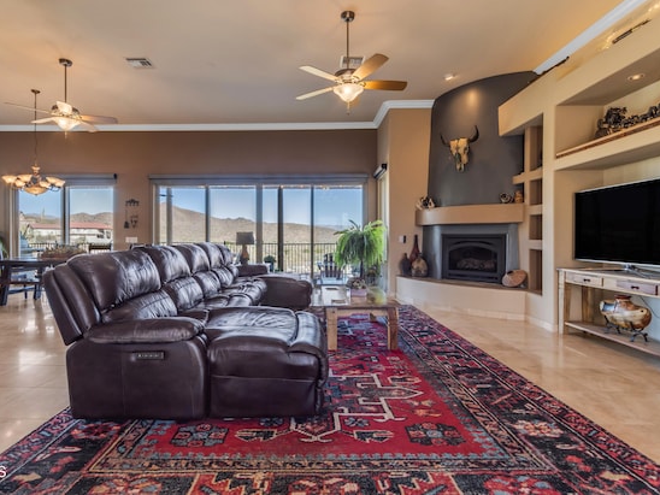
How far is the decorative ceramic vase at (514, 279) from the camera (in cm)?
492.2
